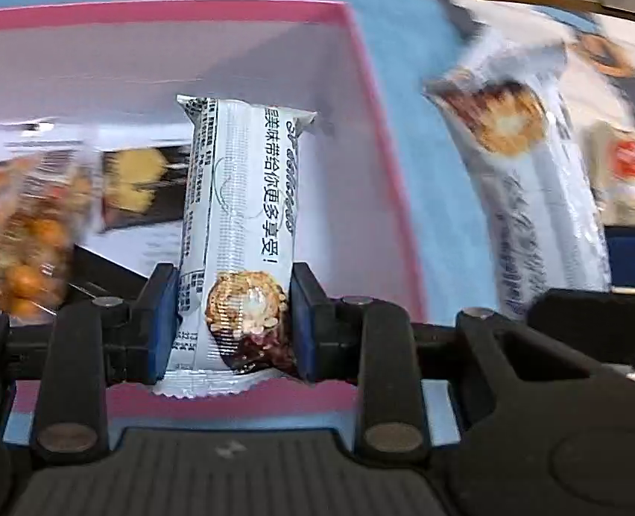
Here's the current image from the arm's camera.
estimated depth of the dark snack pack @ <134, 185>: 33.1 centimeters
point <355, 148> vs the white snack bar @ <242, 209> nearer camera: the white snack bar @ <242, 209>
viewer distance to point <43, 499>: 5.1 centimeters
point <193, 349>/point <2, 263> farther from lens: point <2, 263>
